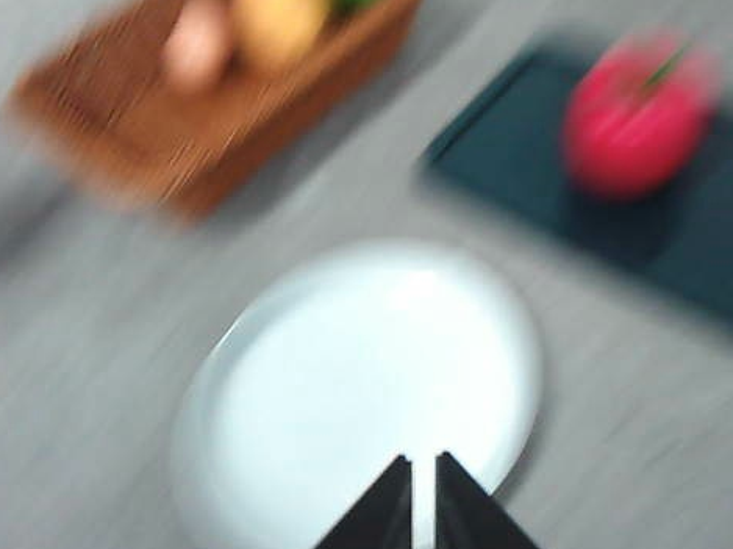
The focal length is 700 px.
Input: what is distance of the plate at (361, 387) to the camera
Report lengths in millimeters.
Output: 397 mm.
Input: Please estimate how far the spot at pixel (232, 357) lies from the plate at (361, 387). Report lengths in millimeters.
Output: 80 mm.
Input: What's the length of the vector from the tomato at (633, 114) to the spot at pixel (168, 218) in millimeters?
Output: 321 mm.
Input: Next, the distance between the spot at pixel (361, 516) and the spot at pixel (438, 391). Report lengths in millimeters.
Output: 293 mm.
